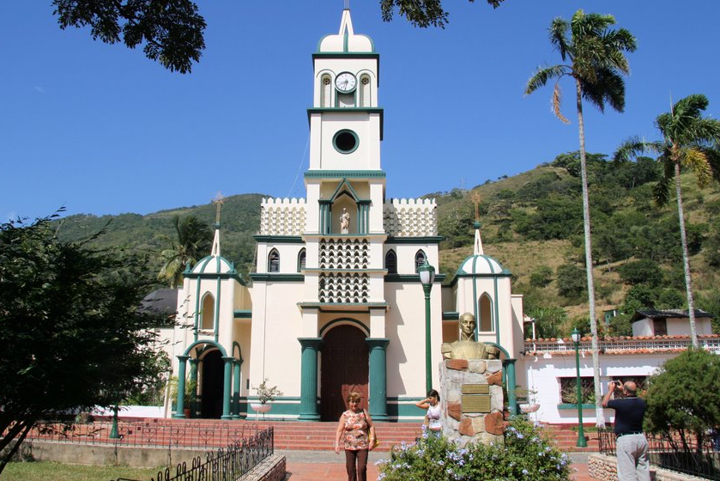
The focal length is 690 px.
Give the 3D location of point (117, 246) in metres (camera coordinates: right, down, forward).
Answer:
(-2.81, 0.06, 7.89)

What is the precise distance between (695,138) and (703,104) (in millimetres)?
1386

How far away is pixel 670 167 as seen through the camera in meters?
25.3

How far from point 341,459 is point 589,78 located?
1663 cm

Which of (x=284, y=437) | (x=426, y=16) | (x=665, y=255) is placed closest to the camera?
(x=426, y=16)

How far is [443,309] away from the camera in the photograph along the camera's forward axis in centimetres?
2835

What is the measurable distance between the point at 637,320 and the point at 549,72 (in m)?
14.5

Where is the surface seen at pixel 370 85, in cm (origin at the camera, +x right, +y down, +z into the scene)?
(43, -645, 2847)

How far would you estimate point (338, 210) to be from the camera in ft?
90.0

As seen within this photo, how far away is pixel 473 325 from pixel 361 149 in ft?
58.3

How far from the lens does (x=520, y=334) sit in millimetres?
27459

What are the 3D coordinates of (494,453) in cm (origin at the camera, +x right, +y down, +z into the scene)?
(179, 282, 926)

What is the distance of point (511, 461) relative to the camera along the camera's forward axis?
9.15 meters

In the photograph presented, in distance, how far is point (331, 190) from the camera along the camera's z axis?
27.3m

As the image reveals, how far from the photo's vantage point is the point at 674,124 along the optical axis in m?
24.8

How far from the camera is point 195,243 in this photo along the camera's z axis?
4922 centimetres

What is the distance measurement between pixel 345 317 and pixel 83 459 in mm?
11153

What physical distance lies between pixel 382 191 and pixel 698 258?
46.3 metres

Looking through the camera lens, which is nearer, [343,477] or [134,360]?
[134,360]

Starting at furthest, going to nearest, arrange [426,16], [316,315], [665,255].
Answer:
[665,255]
[316,315]
[426,16]

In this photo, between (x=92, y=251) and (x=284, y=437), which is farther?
(x=284, y=437)

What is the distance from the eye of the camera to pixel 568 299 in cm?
6005

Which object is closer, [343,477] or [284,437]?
[343,477]
